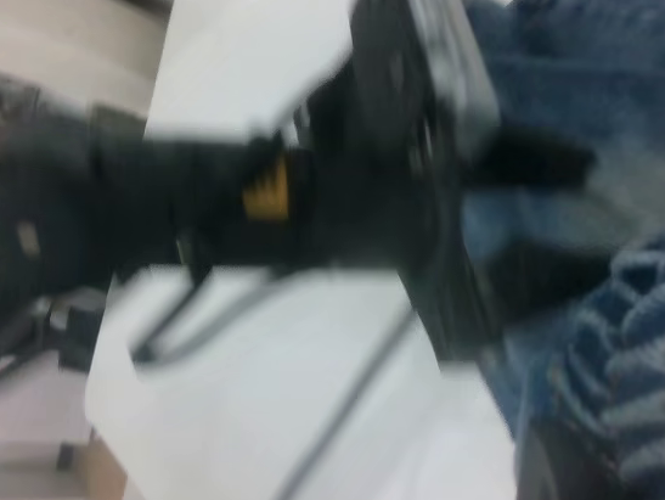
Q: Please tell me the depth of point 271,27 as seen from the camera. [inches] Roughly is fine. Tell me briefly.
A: The camera sees point 271,27 at a depth of 30 in.
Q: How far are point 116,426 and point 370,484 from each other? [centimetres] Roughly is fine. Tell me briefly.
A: The estimated distance from point 370,484 to point 116,426 is 50 cm.
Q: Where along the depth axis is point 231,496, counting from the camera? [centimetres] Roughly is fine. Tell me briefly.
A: Point 231,496 has a depth from the camera of 67 cm.
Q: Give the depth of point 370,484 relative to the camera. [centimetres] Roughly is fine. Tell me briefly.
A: Measured from the camera, point 370,484 is 53 cm away.
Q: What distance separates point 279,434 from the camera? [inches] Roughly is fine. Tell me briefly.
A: The camera is separated from point 279,434 by 25 in.
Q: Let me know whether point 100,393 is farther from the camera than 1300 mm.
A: nope
